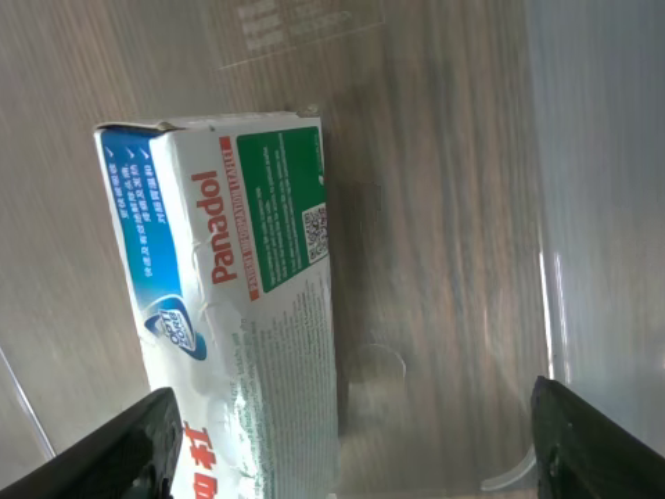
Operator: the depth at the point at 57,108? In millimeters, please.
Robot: 142
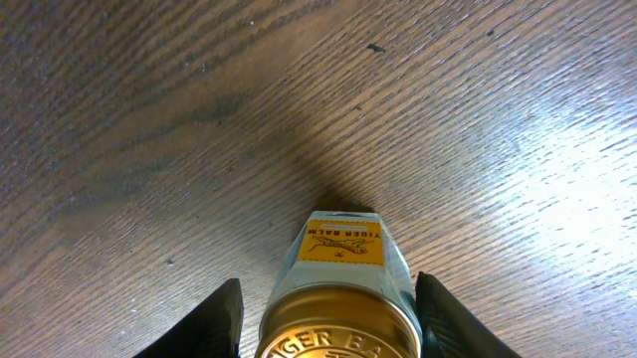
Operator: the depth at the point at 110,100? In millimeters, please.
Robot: 112
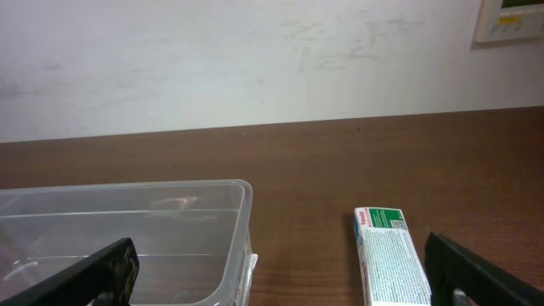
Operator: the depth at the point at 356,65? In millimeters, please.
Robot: 557
